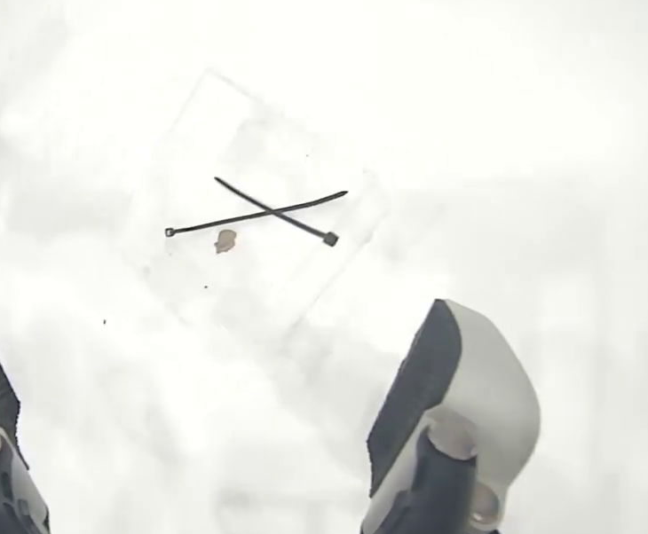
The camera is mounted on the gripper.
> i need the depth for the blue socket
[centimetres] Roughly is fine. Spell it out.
Not in the image.
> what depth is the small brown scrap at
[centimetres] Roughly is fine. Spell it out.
Twenty-two centimetres.
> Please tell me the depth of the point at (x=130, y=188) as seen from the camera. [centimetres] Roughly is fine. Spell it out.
Twenty-five centimetres.
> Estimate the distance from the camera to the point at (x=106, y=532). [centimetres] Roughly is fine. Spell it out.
Twenty-three centimetres.
